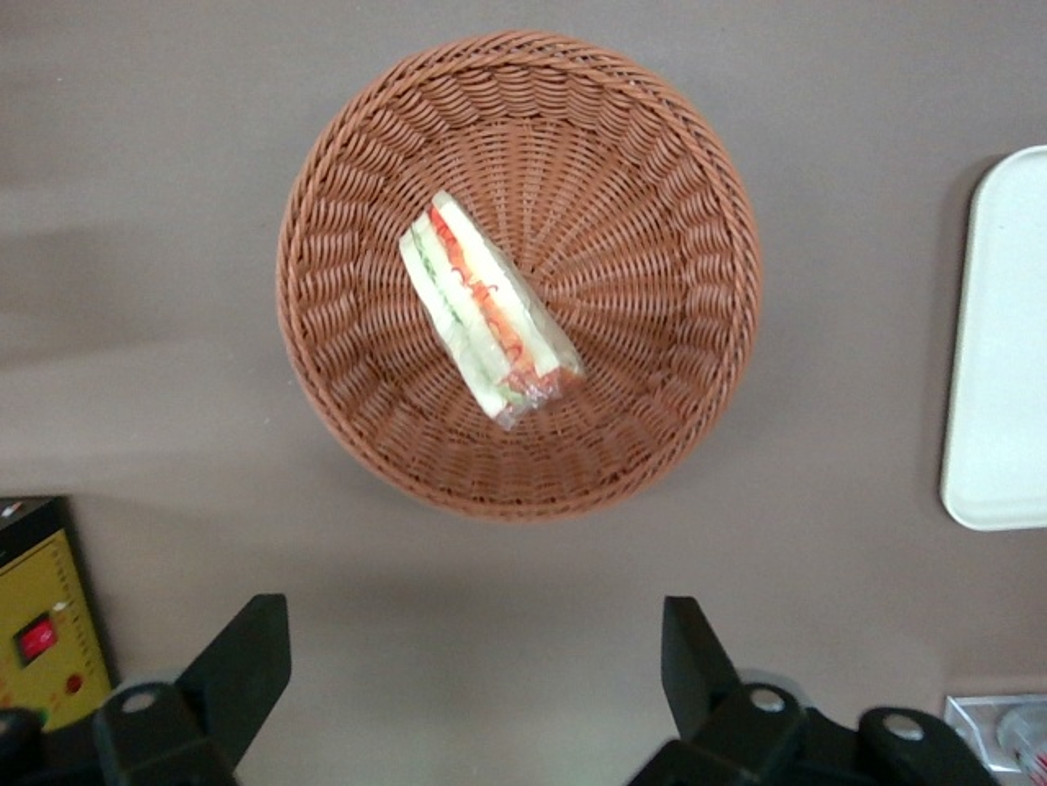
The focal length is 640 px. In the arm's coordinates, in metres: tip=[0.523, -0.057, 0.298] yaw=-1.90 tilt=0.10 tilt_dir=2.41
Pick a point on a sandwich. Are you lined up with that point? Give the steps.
Sandwich: pixel (488, 310)
Going straight down, the gripper lands at: (514, 422)
Offset right in the picture: about -0.016 m
Offset up in the picture: about 0.052 m
Picture right, in the arm's axes = (cos(yaw), sin(yaw)) = (cos(-1.90), sin(-1.90)) = (-0.323, -0.946)
Picture up, in the arm's axes = (-sin(yaw), cos(yaw)) = (0.946, -0.323)
Move = offset right * picture right + offset up * picture up = -0.016 * (-0.323, -0.946) + 0.052 * (0.946, -0.323) = (0.054, -0.002) m
Goal = tip + move = (0.523, -0.057) + (0.054, -0.002) = (0.577, -0.059) m
Distance to move = sqrt(0.054^2 + (-0.002)^2) = 0.054 m
Lined up (within 0.02 m)? 0.054 >= 0.02, so no
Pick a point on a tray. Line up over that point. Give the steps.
Tray: pixel (998, 344)
Going straight down, the gripper lands at: (514, 422)
Offset right in the picture: about 0.328 m
Offset up in the picture: about 0.013 m
Picture right, in the arm's axes = (cos(yaw), sin(yaw)) = (cos(-1.90), sin(-1.90)) = (-0.323, -0.946)
Picture up, in the arm's axes = (-sin(yaw), cos(yaw)) = (0.946, -0.323)
Move = offset right * picture right + offset up * picture up = 0.328 * (-0.323, -0.946) + 0.013 * (0.946, -0.323) = (-0.094, -0.314) m
Goal = tip + move = (0.523, -0.057) + (-0.094, -0.314) = (0.429, -0.371) m
Distance to move = sqrt((-0.094)^2 + (-0.314)^2) = 0.328 m
Lined up before the move (within 0.02 m)? 0.328 >= 0.02, so no
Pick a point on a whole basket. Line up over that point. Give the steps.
Whole basket: pixel (655, 215)
Going straight down, the gripper lands at: (514, 422)
Offset right in the picture: about 0.086 m
Offset up in the picture: about 0.102 m
Picture right, in the arm's axes = (cos(yaw), sin(yaw)) = (cos(-1.90), sin(-1.90)) = (-0.323, -0.946)
Picture up, in the arm's axes = (-sin(yaw), cos(yaw)) = (0.946, -0.323)
Move = offset right * picture right + offset up * picture up = 0.086 * (-0.323, -0.946) + 0.102 * (0.946, -0.323) = (0.069, -0.114) m
Goal = tip + move = (0.523, -0.057) + (0.069, -0.114) = (0.592, -0.171) m
Distance to move = sqrt(0.069^2 + (-0.114)^2) = 0.133 m
Lined up before the move (within 0.02 m)? 0.133 >= 0.02, so no
